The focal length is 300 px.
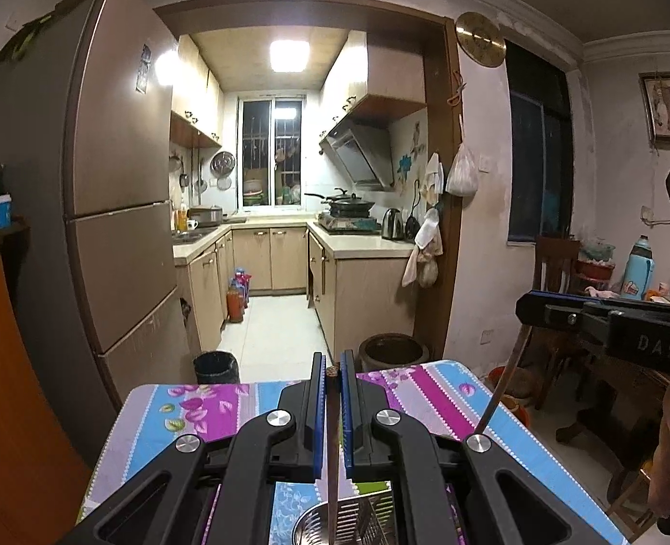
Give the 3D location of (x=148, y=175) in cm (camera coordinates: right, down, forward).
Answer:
(-62.1, -33.0, 81.4)

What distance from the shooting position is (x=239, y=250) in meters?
2.925

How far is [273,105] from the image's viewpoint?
10.059 feet

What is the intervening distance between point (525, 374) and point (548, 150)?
1.477 metres

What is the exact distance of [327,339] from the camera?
2.042 meters

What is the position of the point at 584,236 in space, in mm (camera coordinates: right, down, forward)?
(1797, -279, 1561)

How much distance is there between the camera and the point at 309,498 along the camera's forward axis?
12.83 inches

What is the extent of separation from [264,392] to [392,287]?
49.61 inches

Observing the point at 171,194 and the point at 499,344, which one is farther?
the point at 171,194

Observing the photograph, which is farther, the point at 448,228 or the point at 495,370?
the point at 495,370

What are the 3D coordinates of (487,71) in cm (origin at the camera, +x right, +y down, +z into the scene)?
(83.3, -110.6, 118.3)

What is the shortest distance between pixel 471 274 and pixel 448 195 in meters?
0.434

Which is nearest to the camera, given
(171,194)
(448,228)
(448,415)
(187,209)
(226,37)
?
(448,415)

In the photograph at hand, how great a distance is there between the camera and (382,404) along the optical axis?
0.294 feet

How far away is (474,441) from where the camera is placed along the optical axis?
0.212 feet

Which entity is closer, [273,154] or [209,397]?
[209,397]

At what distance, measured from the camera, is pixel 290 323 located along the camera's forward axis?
2537mm

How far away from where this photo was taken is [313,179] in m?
3.343

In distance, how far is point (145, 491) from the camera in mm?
45

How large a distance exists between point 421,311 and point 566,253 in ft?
3.561

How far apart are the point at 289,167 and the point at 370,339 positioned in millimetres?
2469

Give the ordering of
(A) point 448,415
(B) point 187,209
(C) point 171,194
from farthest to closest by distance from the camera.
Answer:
(B) point 187,209 > (C) point 171,194 > (A) point 448,415

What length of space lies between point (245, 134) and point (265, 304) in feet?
6.498
